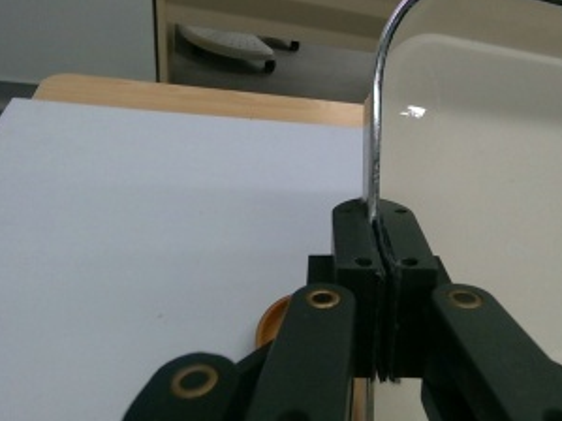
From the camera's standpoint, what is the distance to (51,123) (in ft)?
1.173

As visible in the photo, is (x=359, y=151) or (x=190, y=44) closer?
(x=359, y=151)

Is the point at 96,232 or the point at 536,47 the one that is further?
the point at 96,232

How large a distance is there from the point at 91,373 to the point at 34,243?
9.8cm

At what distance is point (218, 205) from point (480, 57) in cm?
21.0

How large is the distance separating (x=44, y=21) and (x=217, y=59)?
74.9cm

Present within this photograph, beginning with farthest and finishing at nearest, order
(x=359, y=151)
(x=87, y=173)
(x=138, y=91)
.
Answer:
(x=138, y=91) > (x=359, y=151) > (x=87, y=173)

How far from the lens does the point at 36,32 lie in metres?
1.257

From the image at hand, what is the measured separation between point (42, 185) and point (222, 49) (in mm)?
1613

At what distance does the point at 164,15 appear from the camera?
4.206ft

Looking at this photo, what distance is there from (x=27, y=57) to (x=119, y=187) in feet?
4.106

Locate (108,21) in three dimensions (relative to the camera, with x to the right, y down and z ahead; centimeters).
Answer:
(-49.9, -55.2, 124.9)

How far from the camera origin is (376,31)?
1.372m

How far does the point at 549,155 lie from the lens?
0.539ft

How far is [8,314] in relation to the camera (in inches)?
9.08

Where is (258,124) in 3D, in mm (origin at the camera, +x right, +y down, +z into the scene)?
(-21, -85, 409)

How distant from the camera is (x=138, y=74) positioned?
4.494ft

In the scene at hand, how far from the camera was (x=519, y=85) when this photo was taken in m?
0.164

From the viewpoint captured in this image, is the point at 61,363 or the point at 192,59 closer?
the point at 61,363

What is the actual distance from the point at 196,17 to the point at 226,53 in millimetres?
479

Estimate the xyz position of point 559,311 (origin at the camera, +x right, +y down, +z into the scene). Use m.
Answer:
(0.113, 0.041, 0.153)

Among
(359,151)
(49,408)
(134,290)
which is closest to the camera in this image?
(49,408)

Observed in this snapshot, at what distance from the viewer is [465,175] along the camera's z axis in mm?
158
